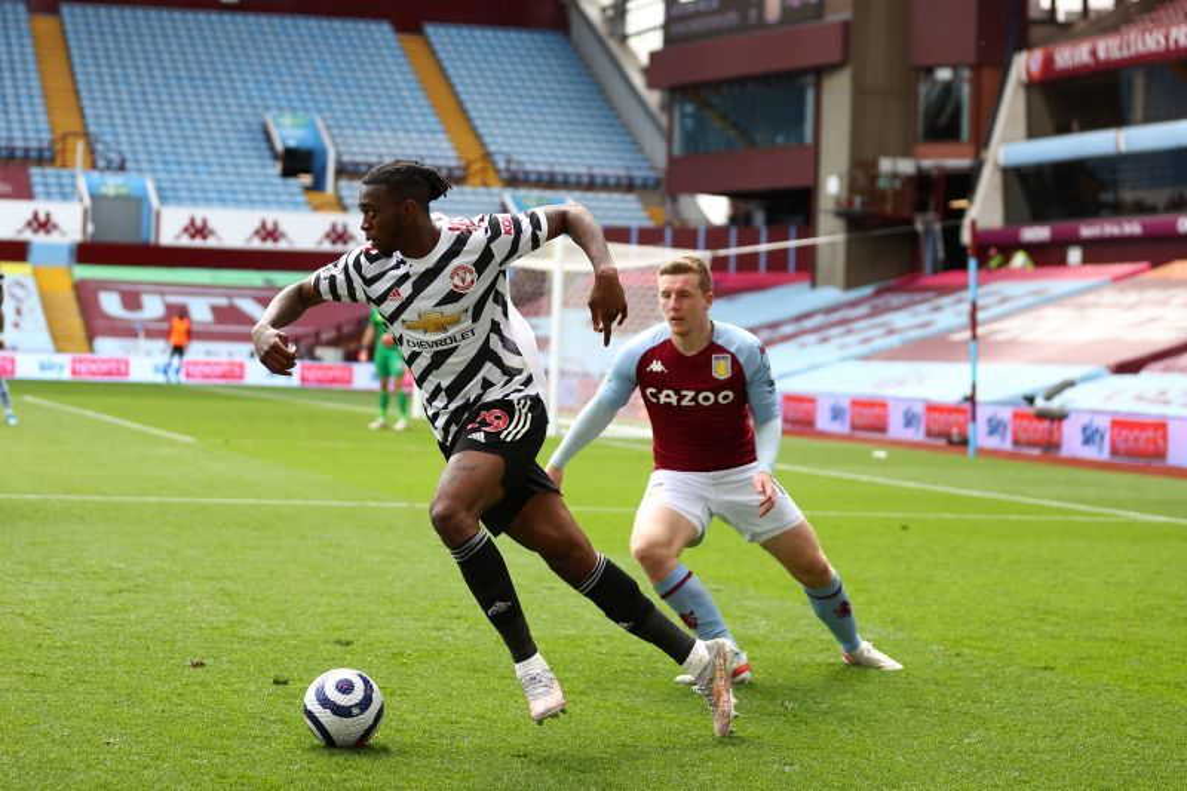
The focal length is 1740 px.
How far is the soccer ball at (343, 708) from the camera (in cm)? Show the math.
Opposite edges: (302, 708), (384, 708)
Actual span ≈ 26.6 cm
Span in the image = 384 - 302 = 82 px
Depth = focal length × actual span / span in the image = 1740 × 26.6 / 82 = 564.4 cm
